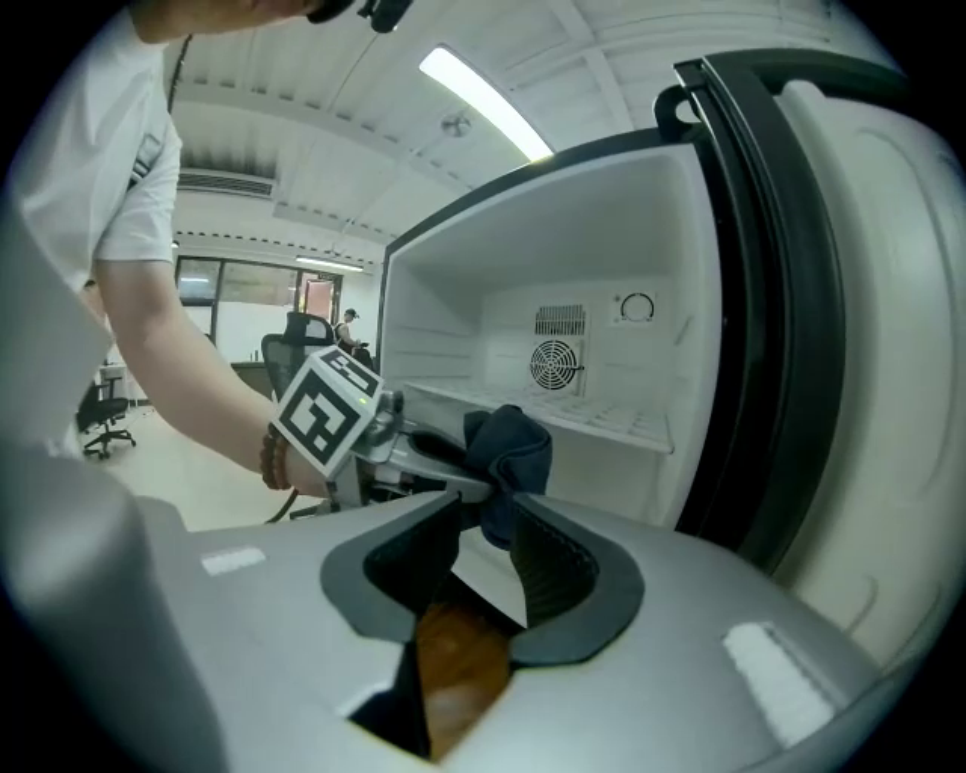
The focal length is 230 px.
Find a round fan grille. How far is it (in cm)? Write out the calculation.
Pixel: (554, 366)
Opposite edges: (543, 343), (564, 385)
Size in pixels = √((564 − 543)² + (385 − 343)²) = 47 px
Physical size ≈ 7.7 cm
Depth = focal length × physical size / size in pixels = 230 × 7.7 / 47 = 37.7 cm
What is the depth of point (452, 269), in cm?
33.9
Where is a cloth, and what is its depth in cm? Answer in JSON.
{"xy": [507, 447], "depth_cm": 18.1}
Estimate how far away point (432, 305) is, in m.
0.379
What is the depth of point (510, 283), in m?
0.382
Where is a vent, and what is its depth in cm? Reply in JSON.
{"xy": [554, 320], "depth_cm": 36.5}
